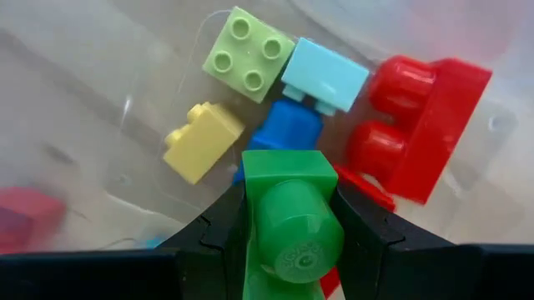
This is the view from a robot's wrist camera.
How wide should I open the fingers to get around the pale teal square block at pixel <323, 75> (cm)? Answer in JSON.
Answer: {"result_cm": 2}
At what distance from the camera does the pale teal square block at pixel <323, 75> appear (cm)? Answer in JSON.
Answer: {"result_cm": 12}
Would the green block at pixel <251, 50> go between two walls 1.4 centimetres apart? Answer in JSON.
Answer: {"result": false}
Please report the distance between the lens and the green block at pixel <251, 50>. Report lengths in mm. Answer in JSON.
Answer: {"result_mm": 121}
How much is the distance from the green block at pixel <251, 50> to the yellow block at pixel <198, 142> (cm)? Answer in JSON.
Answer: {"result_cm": 5}
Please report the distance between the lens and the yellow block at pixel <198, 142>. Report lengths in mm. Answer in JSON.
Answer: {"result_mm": 124}
